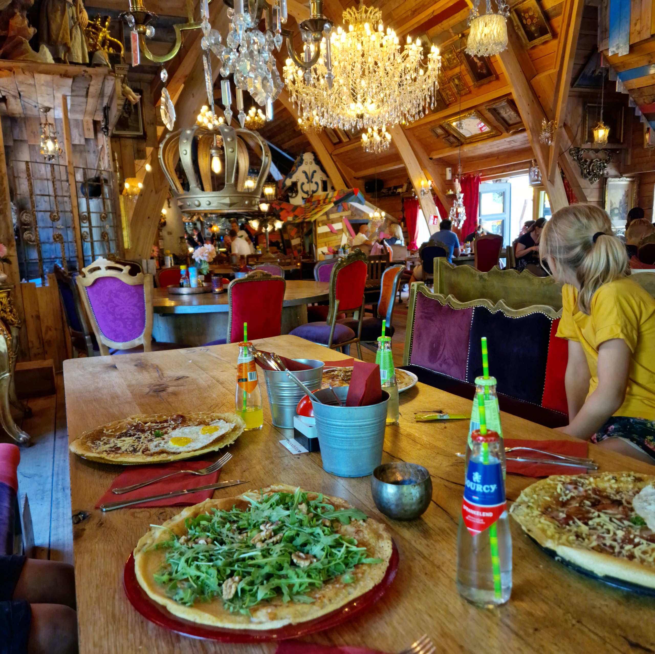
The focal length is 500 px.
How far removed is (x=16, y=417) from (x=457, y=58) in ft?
26.0

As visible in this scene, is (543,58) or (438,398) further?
(543,58)

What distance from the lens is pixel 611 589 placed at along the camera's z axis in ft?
2.07

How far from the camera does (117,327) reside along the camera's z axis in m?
3.44

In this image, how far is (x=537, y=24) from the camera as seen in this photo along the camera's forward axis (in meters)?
6.77

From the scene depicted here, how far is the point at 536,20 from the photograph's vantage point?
6.72 meters

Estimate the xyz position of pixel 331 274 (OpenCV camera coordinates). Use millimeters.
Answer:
(32, -378, 3594)

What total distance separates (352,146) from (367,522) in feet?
40.9

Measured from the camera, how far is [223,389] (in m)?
1.62

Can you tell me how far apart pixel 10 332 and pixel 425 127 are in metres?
9.00

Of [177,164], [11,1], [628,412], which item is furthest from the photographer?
[11,1]

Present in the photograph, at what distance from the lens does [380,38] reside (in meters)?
5.85

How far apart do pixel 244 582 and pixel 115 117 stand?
7.33 m

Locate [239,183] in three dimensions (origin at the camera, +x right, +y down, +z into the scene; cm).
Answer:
(-57, -93, 326)

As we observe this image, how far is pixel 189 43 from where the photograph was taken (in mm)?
8102

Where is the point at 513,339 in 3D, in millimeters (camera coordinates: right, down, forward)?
(801, 55, 2168)

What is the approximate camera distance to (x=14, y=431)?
3137 millimetres

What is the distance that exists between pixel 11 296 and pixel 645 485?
4844 millimetres

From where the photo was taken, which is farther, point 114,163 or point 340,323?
point 114,163

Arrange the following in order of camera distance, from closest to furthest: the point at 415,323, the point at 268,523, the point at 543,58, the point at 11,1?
the point at 268,523, the point at 415,323, the point at 11,1, the point at 543,58

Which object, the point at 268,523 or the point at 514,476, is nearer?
the point at 268,523

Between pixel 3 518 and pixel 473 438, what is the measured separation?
4.36 ft

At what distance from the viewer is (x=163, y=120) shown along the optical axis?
269 centimetres
